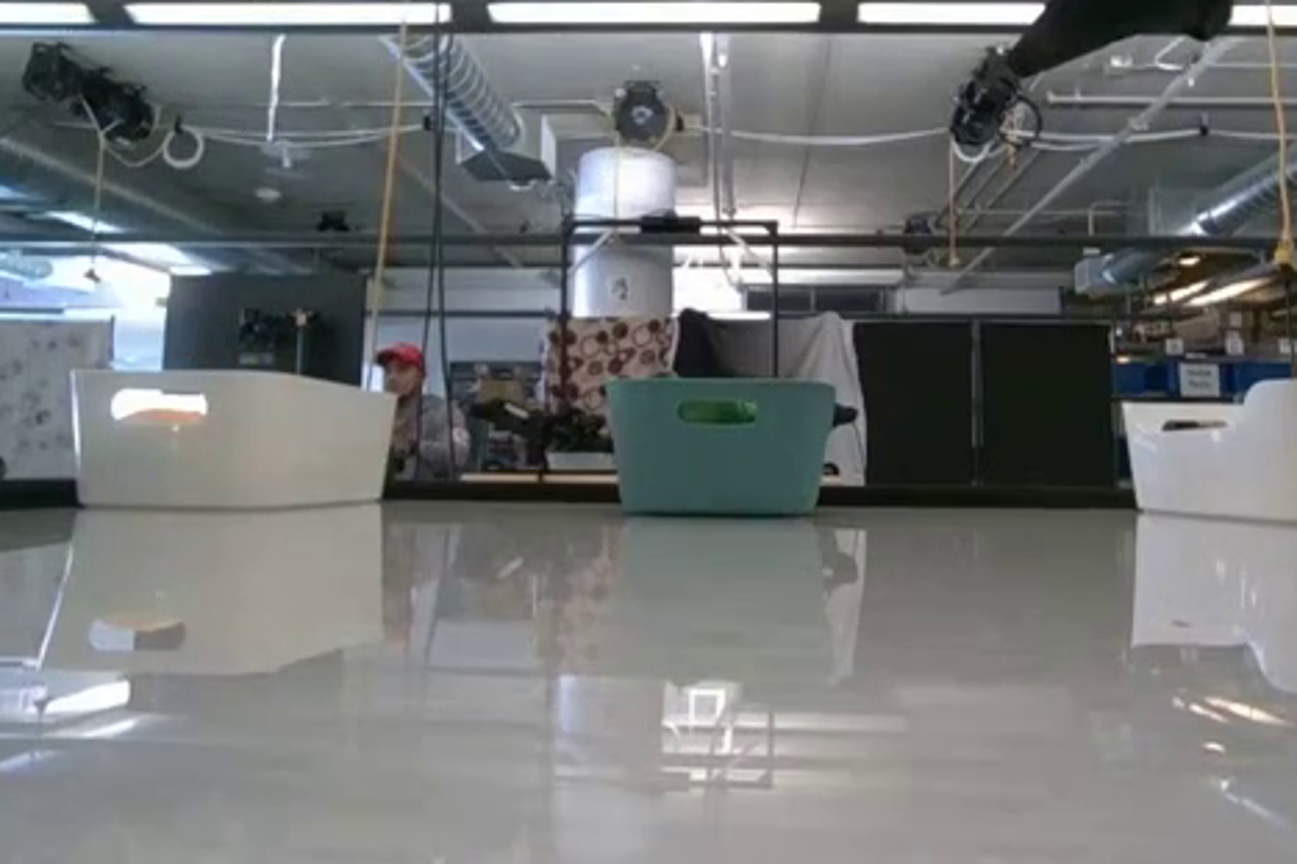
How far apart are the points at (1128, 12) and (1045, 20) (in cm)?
3.1
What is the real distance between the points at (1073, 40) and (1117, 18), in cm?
1.9
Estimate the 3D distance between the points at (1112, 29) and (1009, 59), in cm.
3.9
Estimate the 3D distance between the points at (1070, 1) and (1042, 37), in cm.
2.0
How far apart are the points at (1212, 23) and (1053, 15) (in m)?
0.072
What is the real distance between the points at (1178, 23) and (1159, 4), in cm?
2.1
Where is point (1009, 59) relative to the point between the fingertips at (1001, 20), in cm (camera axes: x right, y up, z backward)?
1.1, -0.5, -2.7
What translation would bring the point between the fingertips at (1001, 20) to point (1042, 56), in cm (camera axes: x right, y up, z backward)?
2.3, -0.6, -2.2
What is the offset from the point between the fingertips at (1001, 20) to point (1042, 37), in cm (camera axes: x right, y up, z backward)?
2.4, 0.3, -2.5
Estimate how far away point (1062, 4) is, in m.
0.366
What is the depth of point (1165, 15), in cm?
35.9
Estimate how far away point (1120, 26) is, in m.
0.355
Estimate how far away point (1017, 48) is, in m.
0.365
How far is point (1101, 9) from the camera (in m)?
0.359
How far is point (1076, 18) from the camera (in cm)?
36.1
